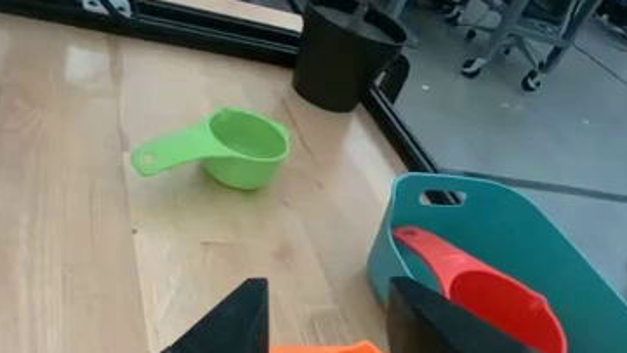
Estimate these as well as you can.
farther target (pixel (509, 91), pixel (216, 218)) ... Pixel (509, 91)
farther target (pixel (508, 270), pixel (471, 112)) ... Pixel (471, 112)
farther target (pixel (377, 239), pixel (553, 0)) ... Pixel (553, 0)
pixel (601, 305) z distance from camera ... 40.5 cm
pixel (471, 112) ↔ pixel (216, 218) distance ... 291.2 cm
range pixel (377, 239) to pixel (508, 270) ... 13.0 cm
